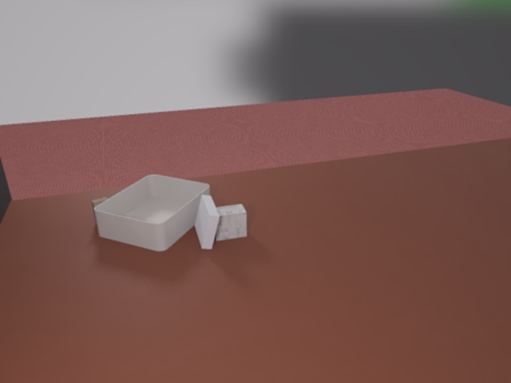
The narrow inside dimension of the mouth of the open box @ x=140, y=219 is 7 in.
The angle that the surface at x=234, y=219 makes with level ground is 90 degrees.
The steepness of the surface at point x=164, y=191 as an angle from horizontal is 90 degrees.
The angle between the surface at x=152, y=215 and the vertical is 90 degrees.
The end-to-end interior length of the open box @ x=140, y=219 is 9 in.
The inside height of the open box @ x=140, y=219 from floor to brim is 3 in.
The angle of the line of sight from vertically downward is 65 degrees.
